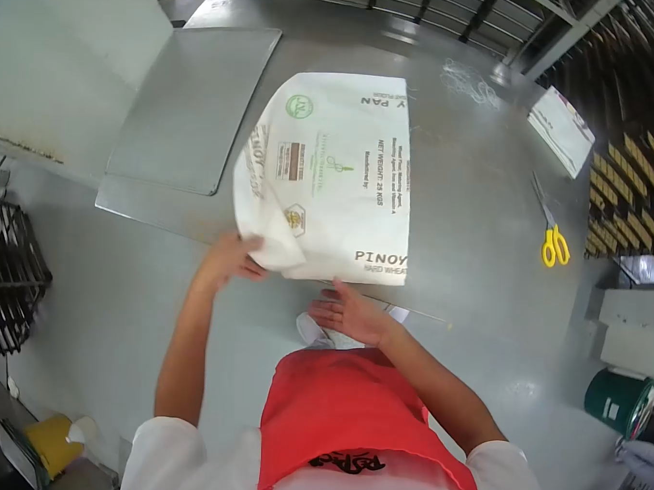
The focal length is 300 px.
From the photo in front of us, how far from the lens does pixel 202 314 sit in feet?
1.31

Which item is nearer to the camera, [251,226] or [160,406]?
[160,406]

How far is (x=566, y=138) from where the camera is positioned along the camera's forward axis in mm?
577

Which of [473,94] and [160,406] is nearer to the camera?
[160,406]

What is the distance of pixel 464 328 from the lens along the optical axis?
0.58 m

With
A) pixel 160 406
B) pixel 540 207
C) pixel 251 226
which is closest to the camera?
pixel 160 406

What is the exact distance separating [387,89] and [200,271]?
52.4 cm

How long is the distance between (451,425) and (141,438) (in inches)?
17.50

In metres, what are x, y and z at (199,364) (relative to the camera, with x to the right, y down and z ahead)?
(-0.193, 0.176, 0.390)

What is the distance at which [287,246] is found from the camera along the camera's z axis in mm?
488

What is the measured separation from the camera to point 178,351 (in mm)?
366

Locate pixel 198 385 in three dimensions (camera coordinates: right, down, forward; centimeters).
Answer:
(-19.6, 20.8, 38.1)

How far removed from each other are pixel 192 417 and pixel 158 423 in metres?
0.08

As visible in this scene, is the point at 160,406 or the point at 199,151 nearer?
the point at 160,406

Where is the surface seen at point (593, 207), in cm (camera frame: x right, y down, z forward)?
(126.7, -22.9, 97.8)

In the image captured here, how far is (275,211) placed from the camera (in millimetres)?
512

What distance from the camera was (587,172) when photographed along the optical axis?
1.916 feet

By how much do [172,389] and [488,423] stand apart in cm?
48.5

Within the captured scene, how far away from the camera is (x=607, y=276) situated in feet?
4.21

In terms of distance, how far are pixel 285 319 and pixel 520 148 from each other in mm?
1189

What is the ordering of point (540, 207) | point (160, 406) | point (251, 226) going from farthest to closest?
point (540, 207) > point (251, 226) > point (160, 406)

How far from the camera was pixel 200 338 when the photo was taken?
0.40 meters

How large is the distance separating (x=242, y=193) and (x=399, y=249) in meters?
0.30
